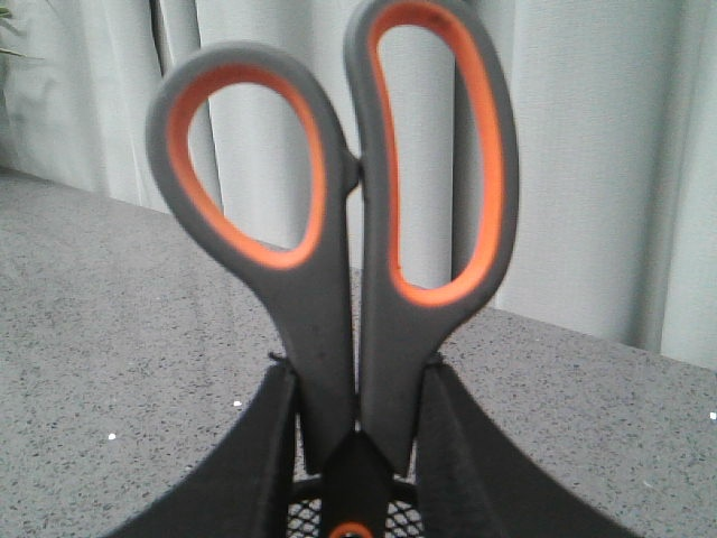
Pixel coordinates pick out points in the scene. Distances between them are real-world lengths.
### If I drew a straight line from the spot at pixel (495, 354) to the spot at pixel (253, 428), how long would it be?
Straight line: 31.4 cm.

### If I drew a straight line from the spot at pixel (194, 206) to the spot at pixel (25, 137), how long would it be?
Straight line: 82.4 cm.

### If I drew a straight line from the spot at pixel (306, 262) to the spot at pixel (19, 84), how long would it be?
Straight line: 80.4 cm.

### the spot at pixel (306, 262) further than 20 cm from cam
no

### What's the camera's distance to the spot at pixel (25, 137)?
That's 79.2 cm.

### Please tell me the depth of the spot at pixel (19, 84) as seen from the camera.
The depth is 74.3 cm.

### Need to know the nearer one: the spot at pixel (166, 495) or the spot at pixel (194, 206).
Pretty sure it's the spot at pixel (166, 495).

